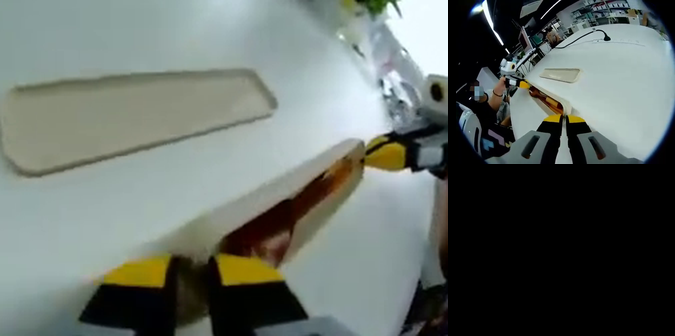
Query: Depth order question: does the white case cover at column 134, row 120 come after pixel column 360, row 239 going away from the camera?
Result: nope
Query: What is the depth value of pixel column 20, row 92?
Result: That's 12.6 cm.
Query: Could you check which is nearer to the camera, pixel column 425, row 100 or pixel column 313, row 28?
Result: Pixel column 425, row 100.
